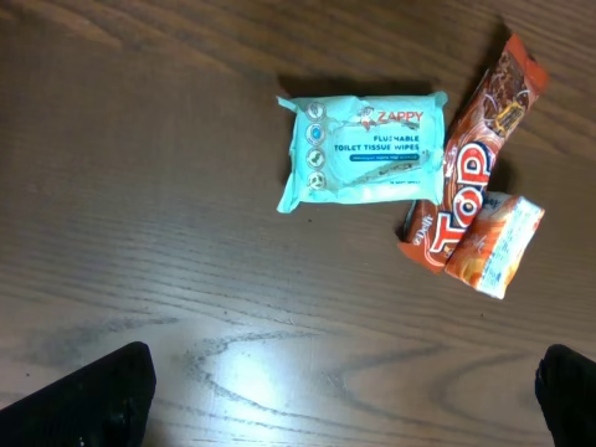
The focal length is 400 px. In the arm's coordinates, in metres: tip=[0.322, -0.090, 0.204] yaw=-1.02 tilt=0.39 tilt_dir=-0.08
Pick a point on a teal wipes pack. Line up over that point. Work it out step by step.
Teal wipes pack: pixel (366, 143)
Going straight down, the gripper lands at: (276, 228)
Offset right in the image: about 0.059 m
Offset up in the image: about 0.062 m
Image right, in the arm's axes = (cos(yaw), sin(yaw)) = (cos(-1.02), sin(-1.02)) = (0.523, -0.852)
Image up, in the arm's axes = (-sin(yaw), cos(yaw)) = (0.852, 0.523)
Move = offset right * image right + offset up * image up = 0.059 * (0.523, -0.852) + 0.062 * (0.852, 0.523) = (0.084, -0.018) m
Goal = tip + move = (0.322, -0.090) + (0.084, -0.018) = (0.406, -0.108) m
Distance to move = sqrt(0.084^2 + (-0.018)^2) = 0.086 m
Lined up before the move (within 0.02 m)? 0.086 >= 0.02, so no
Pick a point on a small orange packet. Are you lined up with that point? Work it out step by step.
Small orange packet: pixel (491, 248)
Going straight down, the gripper lands at: (276, 228)
Offset right in the image: about 0.147 m
Offset up in the image: about -0.011 m
Image right, in the arm's axes = (cos(yaw), sin(yaw)) = (cos(-1.02), sin(-1.02)) = (0.523, -0.852)
Image up, in the arm's axes = (-sin(yaw), cos(yaw)) = (0.852, 0.523)
Move = offset right * image right + offset up * image up = 0.147 * (0.523, -0.852) + (-0.011) * (0.852, 0.523) = (0.068, -0.131) m
Goal = tip + move = (0.322, -0.090) + (0.068, -0.131) = (0.390, -0.221) m
Distance to move = sqrt(0.068^2 + (-0.131)^2) = 0.148 m
Lined up (within 0.02 m)? 0.148 >= 0.02, so no
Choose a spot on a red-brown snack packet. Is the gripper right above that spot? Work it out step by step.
Red-brown snack packet: pixel (512, 86)
Going straight down, the gripper lands at: (276, 228)
Offset right in the image: about 0.169 m
Offset up in the image: about 0.105 m
Image right, in the arm's axes = (cos(yaw), sin(yaw)) = (cos(-1.02), sin(-1.02)) = (0.523, -0.852)
Image up, in the arm's axes = (-sin(yaw), cos(yaw)) = (0.852, 0.523)
Move = offset right * image right + offset up * image up = 0.169 * (0.523, -0.852) + 0.105 * (0.852, 0.523) = (0.178, -0.089) m
Goal = tip + move = (0.322, -0.090) + (0.178, -0.089) = (0.500, -0.179) m
Distance to move = sqrt(0.178^2 + (-0.089)^2) = 0.199 m
Lined up (within 0.02 m)? 0.199 >= 0.02, so no
